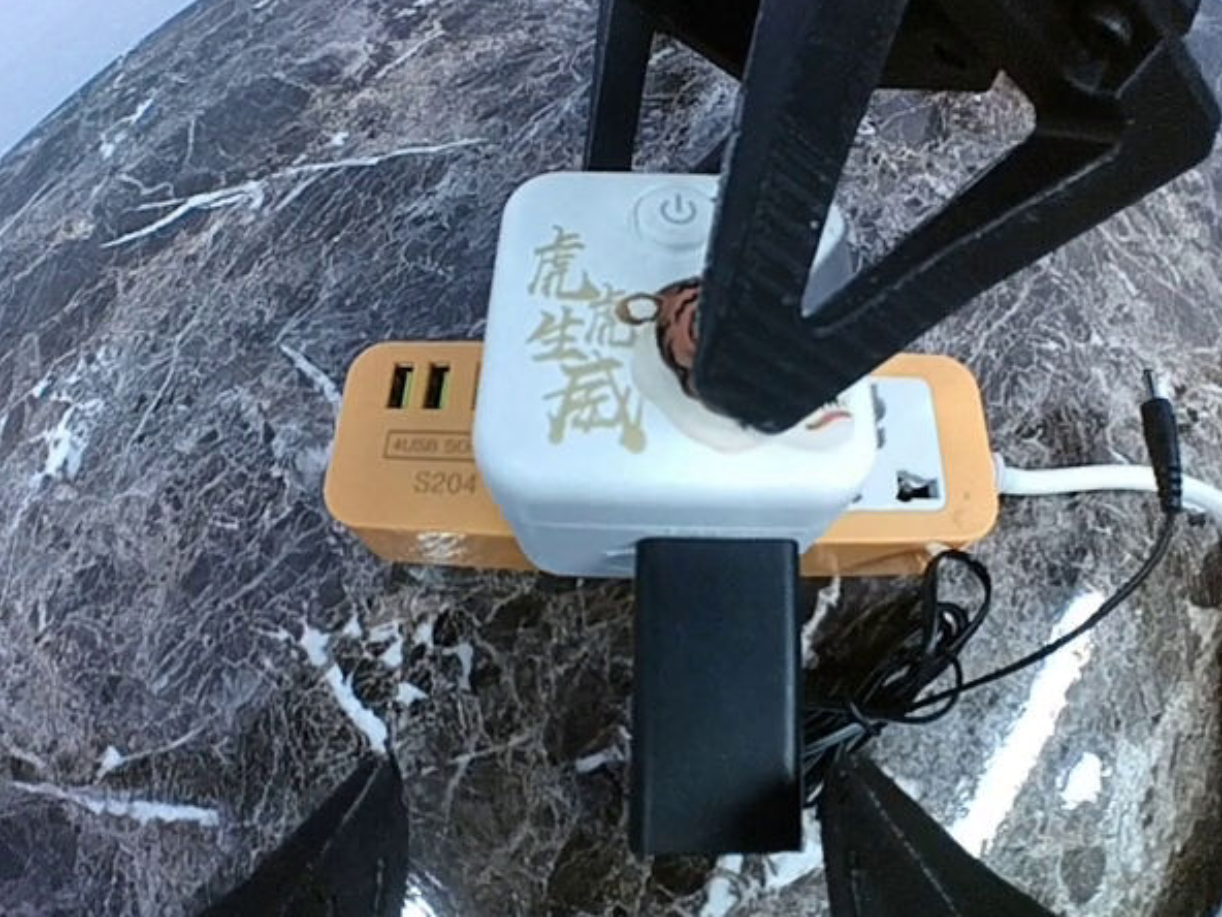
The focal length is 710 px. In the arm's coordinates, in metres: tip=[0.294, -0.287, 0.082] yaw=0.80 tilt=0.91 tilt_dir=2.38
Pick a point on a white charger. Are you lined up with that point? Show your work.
White charger: pixel (597, 453)
Spot straight below the gripper: (622, 798)
Gap right in the picture ≈ -0.002 m
Gap up in the picture ≈ 0.044 m
Picture right, in the arm's axes = (cos(yaw), sin(yaw)) = (cos(0.80), sin(0.80)) = (0.697, 0.717)
Picture up, in the arm's axes = (-sin(yaw), cos(yaw)) = (-0.717, 0.697)
Move = gap right * picture right + gap up * picture up = -0.002 * (0.697, 0.717) + 0.044 * (-0.717, 0.697) = (-0.033, 0.029) m
New position = tip + move = (0.294, -0.287) + (-0.033, 0.029) = (0.261, -0.258) m
Length of the move = sqrt((-0.033)^2 + 0.029^2) = 0.044 m
Lined up (within 0.02 m)? 0.044 >= 0.02, so no
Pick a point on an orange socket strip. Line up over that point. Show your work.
Orange socket strip: pixel (405, 484)
Spot straight below the gripper: (622, 798)
Gap right in the picture ≈ -0.049 m
Gap up in the picture ≈ 0.066 m
Picture right, in the arm's axes = (cos(yaw), sin(yaw)) = (cos(0.80), sin(0.80)) = (0.697, 0.717)
Picture up, in the arm's axes = (-sin(yaw), cos(yaw)) = (-0.717, 0.697)
Move = gap right * picture right + gap up * picture up = -0.049 * (0.697, 0.717) + 0.066 * (-0.717, 0.697) = (-0.081, 0.011) m
New position = tip + move = (0.294, -0.287) + (-0.081, 0.011) = (0.213, -0.276) m
Length of the move = sqrt((-0.081)^2 + 0.011^2) = 0.082 m
Lined up already (within 0.02 m)? 0.082 >= 0.02, so no
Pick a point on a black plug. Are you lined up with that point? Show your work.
Black plug: pixel (1156, 409)
Spot straight below the gripper: (622, 798)
Gap right in the picture ≈ 0.154 m
Gap up in the picture ≈ 0.080 m
Picture right, in the arm's axes = (cos(yaw), sin(yaw)) = (cos(0.80), sin(0.80)) = (0.697, 0.717)
Picture up, in the arm's axes = (-sin(yaw), cos(yaw)) = (-0.717, 0.697)
Move = gap right * picture right + gap up * picture up = 0.154 * (0.697, 0.717) + 0.080 * (-0.717, 0.697) = (0.050, 0.166) m
New position = tip + move = (0.294, -0.287) + (0.050, 0.166) = (0.344, -0.121) m
Length of the move = sqrt(0.050^2 + 0.166^2) = 0.173 m
Lined up (within 0.02 m)? 0.173 >= 0.02, so no
